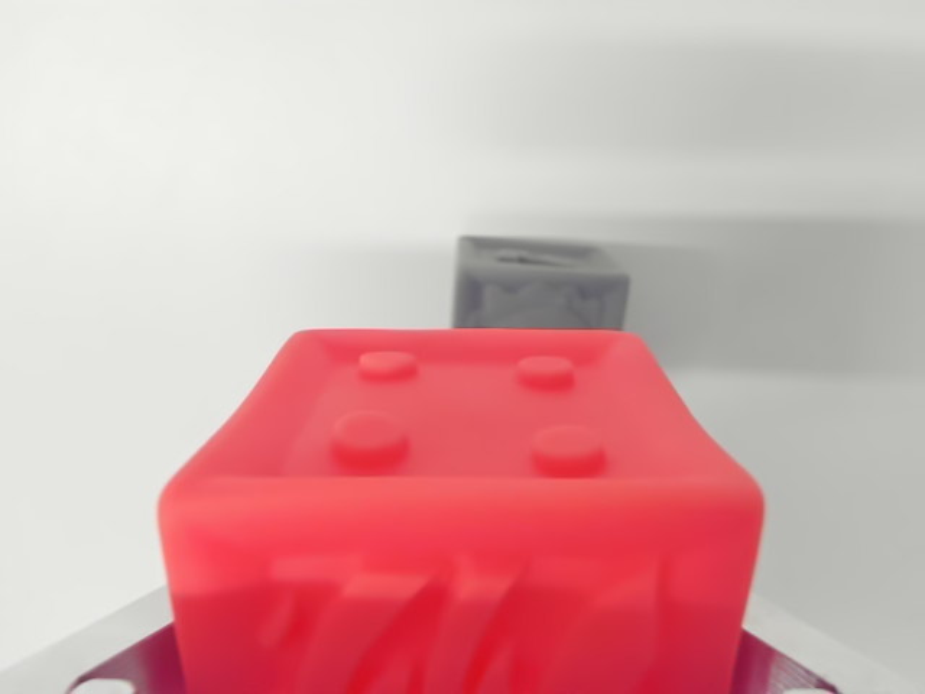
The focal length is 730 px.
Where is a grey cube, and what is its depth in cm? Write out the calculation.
Pixel: (515, 282)
Edge pixels: (457, 282), (629, 284)
Size in the image = sqrt((629 - 457)^2 + (284 - 282)^2) = 172 px
True size ≈ 5.3 cm
Distance from the camera = focal length * true size / size in the image = 730 * 5.3 / 172 = 22.5 cm
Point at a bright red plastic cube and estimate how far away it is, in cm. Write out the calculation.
Pixel: (441, 512)
Edge pixels: (161, 511), (760, 511)
Size in the image = 760 - 161 = 599 px
True size ≈ 5.6 cm
Distance from the camera = focal length * true size / size in the image = 730 * 5.6 / 599 = 6.8 cm
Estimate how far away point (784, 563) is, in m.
0.318
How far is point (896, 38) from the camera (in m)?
0.257
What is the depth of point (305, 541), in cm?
6.8
